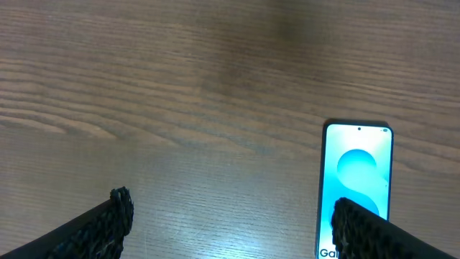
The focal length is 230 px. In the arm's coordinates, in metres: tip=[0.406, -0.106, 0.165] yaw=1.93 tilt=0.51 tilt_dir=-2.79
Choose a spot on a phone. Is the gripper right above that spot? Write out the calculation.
Phone: at (356, 150)
Spot straight below the gripper: (230, 167)
Offset right in the picture: about 0.139 m
Offset up in the picture: about 0.021 m
Picture right, in the arm's axes = (cos(yaw), sin(yaw)) = (cos(1.93), sin(1.93)) = (-0.352, 0.936)
Picture up, in the arm's axes = (-sin(yaw), cos(yaw)) = (-0.936, -0.352)
Move = offset right * picture right + offset up * picture up = 0.139 * (-0.352, 0.936) + 0.021 * (-0.936, -0.352) = (-0.069, 0.123) m
Target = tip + move = (0.406, -0.106) + (-0.069, 0.123) = (0.337, 0.017) m
Distance to move = sqrt((-0.069)^2 + 0.123^2) = 0.141 m
Lined up (within 0.02 m)? 0.141 >= 0.02, so no
